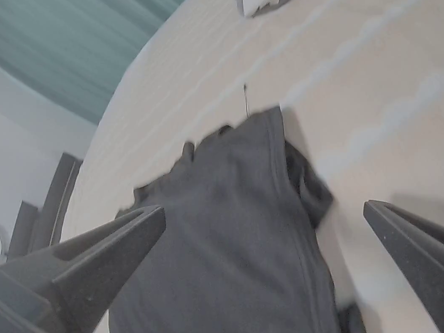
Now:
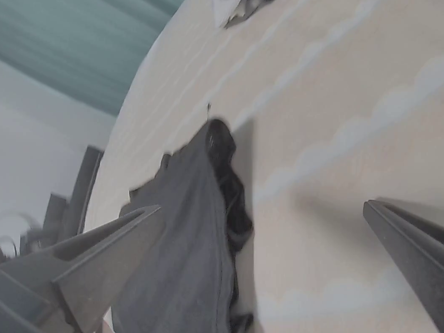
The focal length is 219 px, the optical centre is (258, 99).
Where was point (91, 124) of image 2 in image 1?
[68, 130]
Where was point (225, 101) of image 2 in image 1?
[268, 80]
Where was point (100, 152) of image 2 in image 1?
[76, 159]
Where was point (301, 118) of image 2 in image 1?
[378, 79]
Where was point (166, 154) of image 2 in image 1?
[188, 143]
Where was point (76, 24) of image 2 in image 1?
[63, 21]
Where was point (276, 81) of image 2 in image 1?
[337, 53]
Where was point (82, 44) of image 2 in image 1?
[67, 42]
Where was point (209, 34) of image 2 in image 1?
[227, 25]
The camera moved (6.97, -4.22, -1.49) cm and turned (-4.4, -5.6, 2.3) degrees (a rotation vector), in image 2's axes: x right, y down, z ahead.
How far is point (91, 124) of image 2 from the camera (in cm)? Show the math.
In image 1: (68, 130)
Lens distortion: too large to triangulate
Estimated depth ≈ 217.0 cm
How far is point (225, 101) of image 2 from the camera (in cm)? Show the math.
In image 1: (268, 80)
Lens distortion: small
Without the rotation = (268, 80) rotated by (4.4, 5.6, -2.3) degrees = (289, 62)
Shift in x = 289 − 225 = 64 px
Pixels from centre = 289 − 258 = 31 px
Depth = (focal length × move right − pixels from centre × move ahead) ÷ shift = (219 × 6.97 − 31 × (-1.49)) ÷ 64 = (1526.43 − (-46.19)) ÷ 64 = 1572.62 ÷ 64 = 24.6 cm
